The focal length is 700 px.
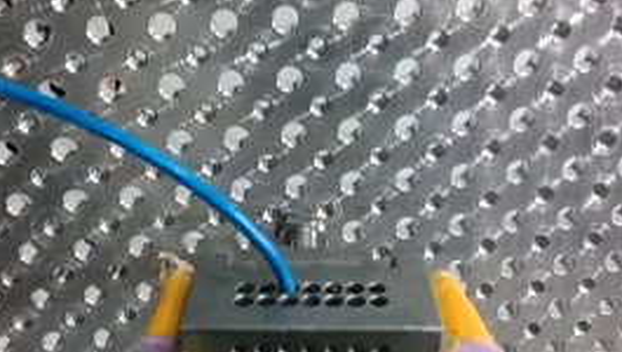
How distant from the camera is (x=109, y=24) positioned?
229 mm

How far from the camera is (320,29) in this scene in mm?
232

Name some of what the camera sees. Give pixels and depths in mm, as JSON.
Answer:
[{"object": "table", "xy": [566, 62], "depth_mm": 240}]

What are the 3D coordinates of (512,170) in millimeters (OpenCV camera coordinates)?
(73, -2, 258)

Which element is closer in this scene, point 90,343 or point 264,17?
point 264,17

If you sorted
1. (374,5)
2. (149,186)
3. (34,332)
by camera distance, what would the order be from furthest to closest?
(34,332) → (149,186) → (374,5)

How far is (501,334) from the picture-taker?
11.18 inches

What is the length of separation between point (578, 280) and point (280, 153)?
4.99 inches

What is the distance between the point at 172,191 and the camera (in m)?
0.254

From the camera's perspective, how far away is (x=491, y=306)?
0.913 feet

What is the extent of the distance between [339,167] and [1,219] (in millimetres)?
124

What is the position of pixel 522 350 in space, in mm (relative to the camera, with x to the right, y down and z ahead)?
(86, 71, 287)

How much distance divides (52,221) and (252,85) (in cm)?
9.0

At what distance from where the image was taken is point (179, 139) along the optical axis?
0.246m

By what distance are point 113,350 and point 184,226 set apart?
0.064m

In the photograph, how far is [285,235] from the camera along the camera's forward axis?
0.851ft

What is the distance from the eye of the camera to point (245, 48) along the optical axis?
0.767ft

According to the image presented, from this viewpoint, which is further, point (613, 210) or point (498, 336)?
point (498, 336)
